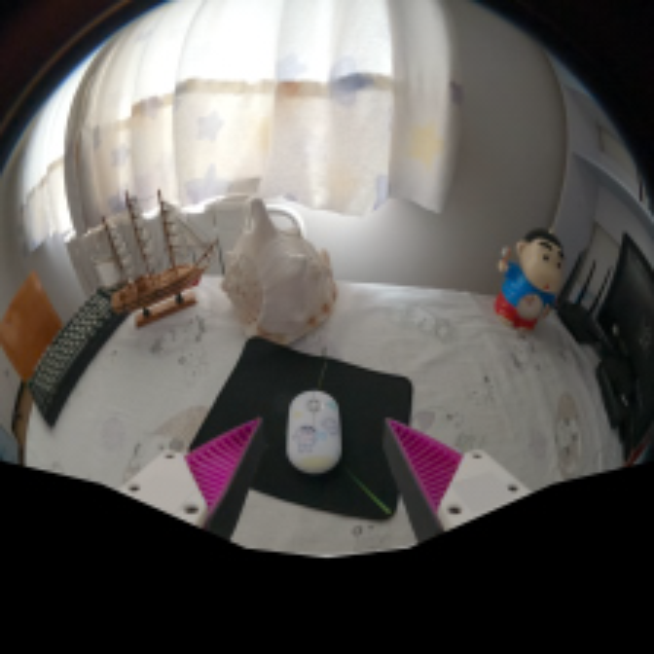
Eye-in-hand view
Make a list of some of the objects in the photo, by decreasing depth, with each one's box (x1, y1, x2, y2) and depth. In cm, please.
1. cartoon boy figurine: [493, 228, 563, 330]; 37.4 cm
2. wooden model ship: [102, 193, 219, 327]; 36.0 cm
3. black mouse pad: [190, 339, 412, 520]; 33.7 cm
4. large conch shell: [222, 199, 339, 345]; 33.2 cm
5. white computer mouse: [286, 391, 342, 473]; 25.0 cm

